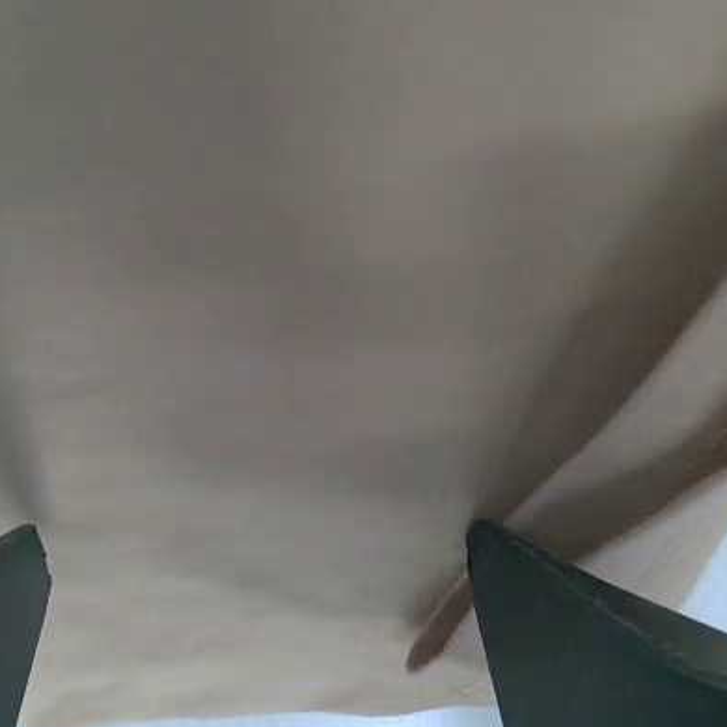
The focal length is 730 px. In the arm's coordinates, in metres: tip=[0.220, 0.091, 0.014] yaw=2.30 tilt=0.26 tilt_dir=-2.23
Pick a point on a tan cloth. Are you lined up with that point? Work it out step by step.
Tan cloth: pixel (261, 286)
Where the gripper would land: (263, 513)
Gap right in the picture ≈ 0.001 m
Gap up in the picture ≈ 0.052 m
Picture right, in the arm's axes = (cos(yaw), sin(yaw)) = (cos(2.30), sin(2.30)) = (-0.666, 0.746)
Picture up, in the arm's axes = (-sin(yaw), cos(yaw)) = (-0.746, -0.666)
Move = gap right × picture right + gap up × picture up = 0.001 × (-0.666, 0.746) + 0.052 × (-0.746, -0.666) = (-0.039, -0.034) m
New position = tip + move = (0.220, 0.091) + (-0.039, -0.034) = (0.181, 0.057) m
Distance to move = √((-0.039)² + (-0.034)²) = 0.052 m
Lined up (within 0.02 m)? 0.052 ≥ 0.02, so no
